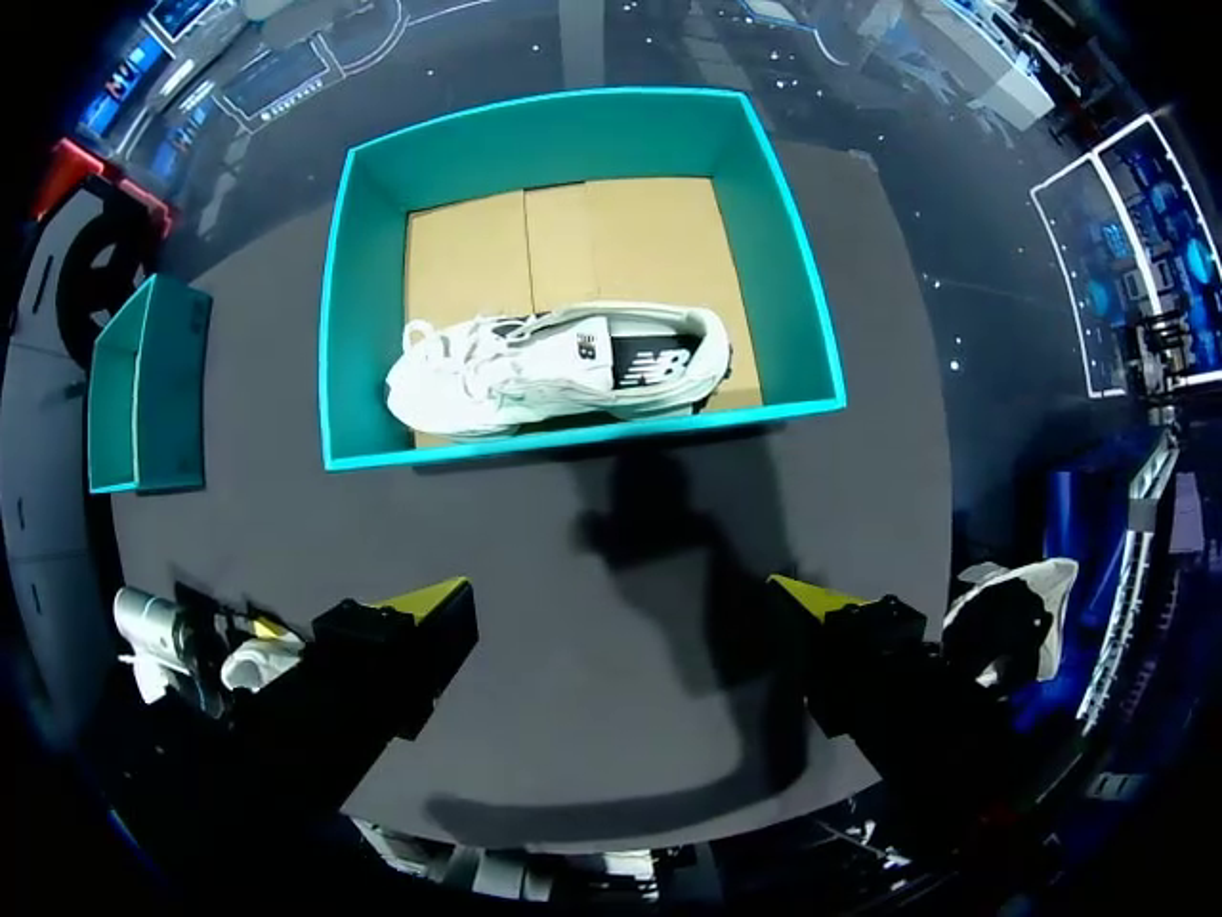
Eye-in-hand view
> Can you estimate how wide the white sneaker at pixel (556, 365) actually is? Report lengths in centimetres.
7.8cm, roughly.
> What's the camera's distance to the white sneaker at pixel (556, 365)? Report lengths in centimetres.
I'd say 27.5cm.
